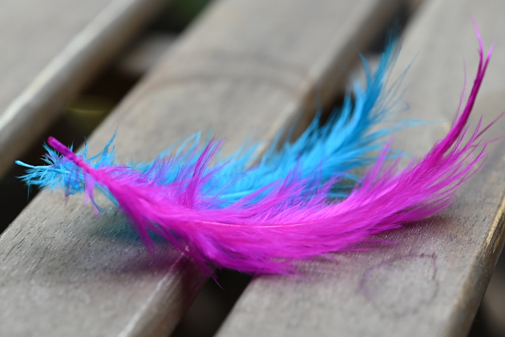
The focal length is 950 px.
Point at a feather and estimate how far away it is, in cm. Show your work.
Location: (290, 202)
Endpoints: (90, 196), (481, 162)
Apparent size = sqrt((481 - 90)^2 + (196 - 162)^2) = 392 px
Physical size ≈ 9.5 cm
Depth = focal length * physical size / apparent size = 950 * 9.5 / 392 = 23.0 cm
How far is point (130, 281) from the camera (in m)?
0.220
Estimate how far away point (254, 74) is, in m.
0.301
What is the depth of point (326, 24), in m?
0.329
